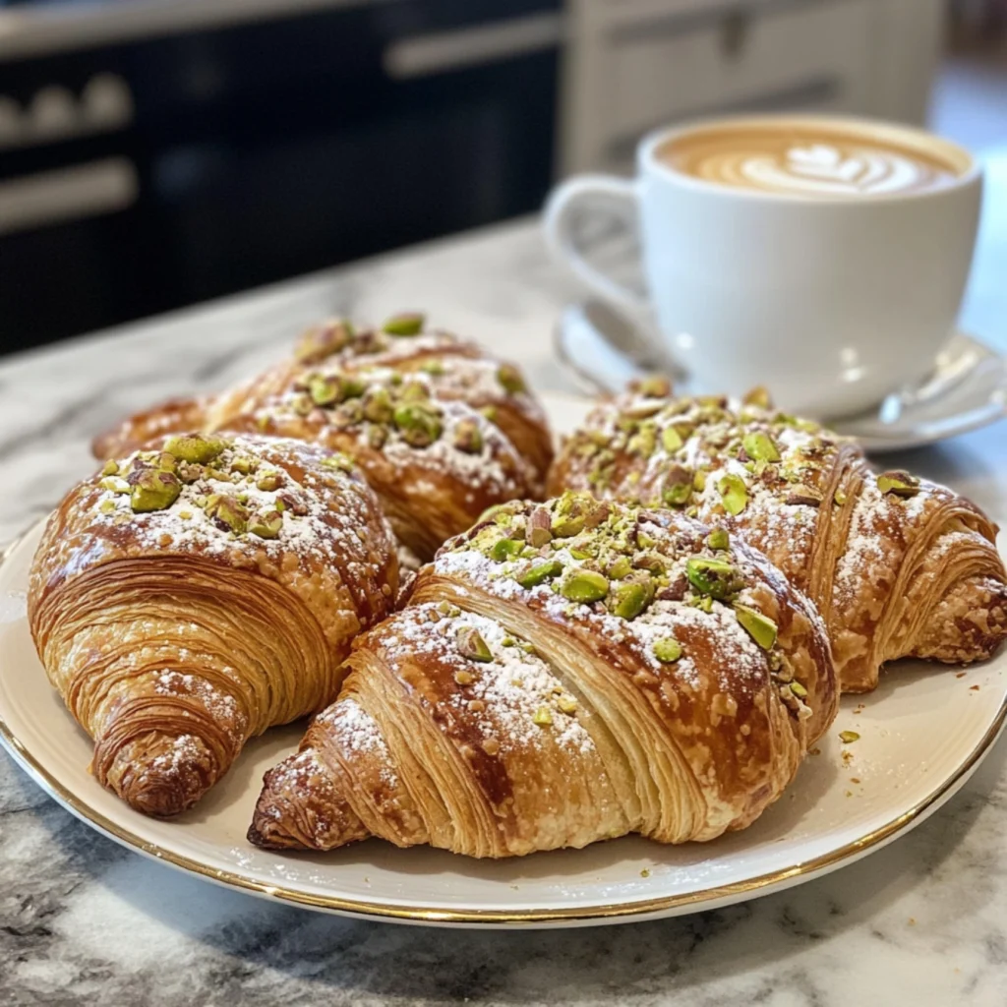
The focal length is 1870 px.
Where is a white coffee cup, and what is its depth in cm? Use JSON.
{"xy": [790, 269], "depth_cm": 57.8}
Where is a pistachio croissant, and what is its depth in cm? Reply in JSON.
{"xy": [562, 695], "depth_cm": 42.3}
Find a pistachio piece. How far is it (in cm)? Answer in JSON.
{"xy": [196, 447], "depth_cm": 46.4}
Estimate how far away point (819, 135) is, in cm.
63.8
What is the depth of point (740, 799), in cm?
41.7
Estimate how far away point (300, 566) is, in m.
0.45
